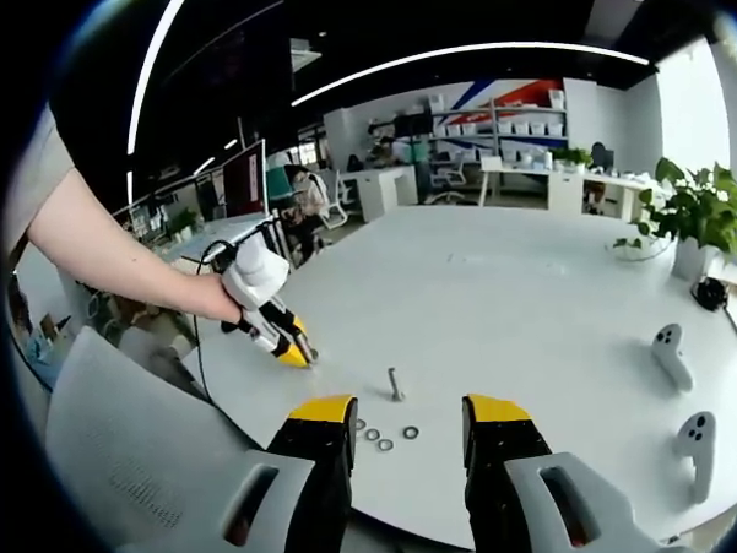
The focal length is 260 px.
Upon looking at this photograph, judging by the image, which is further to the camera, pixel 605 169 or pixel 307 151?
pixel 307 151

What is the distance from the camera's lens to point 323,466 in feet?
0.20

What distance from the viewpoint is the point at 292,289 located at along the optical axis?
0.67 metres

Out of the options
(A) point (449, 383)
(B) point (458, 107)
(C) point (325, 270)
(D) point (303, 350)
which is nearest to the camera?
(A) point (449, 383)

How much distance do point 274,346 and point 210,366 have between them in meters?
0.25

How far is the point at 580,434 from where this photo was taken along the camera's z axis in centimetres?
17.9

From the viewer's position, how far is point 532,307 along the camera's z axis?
0.41m

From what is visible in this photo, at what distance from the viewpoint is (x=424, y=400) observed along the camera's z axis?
0.30 meters

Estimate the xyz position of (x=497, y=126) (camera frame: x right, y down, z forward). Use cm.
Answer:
(262.2, -323.7, 436.7)

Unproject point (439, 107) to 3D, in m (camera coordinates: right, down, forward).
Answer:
(1.529, -3.977, 4.972)

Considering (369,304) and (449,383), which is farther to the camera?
(369,304)

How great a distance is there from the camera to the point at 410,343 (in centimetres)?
40.4

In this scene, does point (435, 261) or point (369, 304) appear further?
point (435, 261)

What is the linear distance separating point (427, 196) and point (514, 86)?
11.110 feet

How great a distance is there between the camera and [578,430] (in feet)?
0.60

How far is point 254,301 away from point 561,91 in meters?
6.19

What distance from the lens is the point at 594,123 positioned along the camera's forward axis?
9.681ft

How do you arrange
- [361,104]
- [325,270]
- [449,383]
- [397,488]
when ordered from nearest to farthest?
1. [397,488]
2. [449,383]
3. [325,270]
4. [361,104]

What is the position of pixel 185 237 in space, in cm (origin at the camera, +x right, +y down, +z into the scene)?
(-212.3, -46.0, 243.3)

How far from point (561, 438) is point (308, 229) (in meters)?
3.01

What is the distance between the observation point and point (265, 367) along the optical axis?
0.42 m

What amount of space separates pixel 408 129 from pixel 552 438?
449.5 centimetres

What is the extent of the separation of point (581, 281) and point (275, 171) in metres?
2.20
